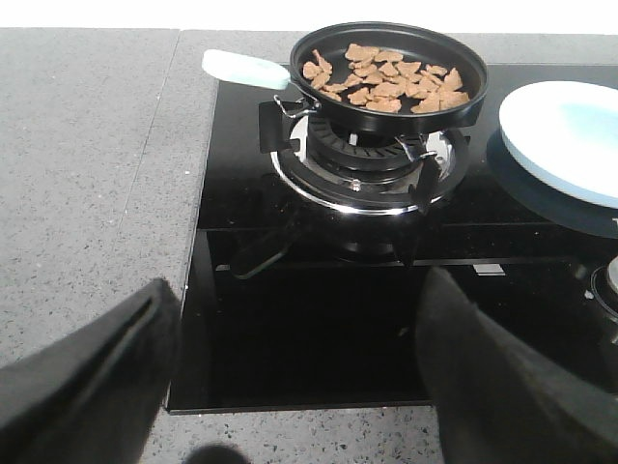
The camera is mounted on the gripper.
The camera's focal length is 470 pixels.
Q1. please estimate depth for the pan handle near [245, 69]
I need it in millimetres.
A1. 327

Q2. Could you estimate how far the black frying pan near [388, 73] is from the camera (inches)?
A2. 16.1

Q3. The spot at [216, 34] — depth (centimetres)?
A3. 62.8

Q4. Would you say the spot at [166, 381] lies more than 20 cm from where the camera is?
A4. Nope.

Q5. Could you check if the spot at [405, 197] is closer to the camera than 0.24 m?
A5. Nope.

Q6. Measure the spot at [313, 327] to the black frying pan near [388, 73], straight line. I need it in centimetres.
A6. 22.7

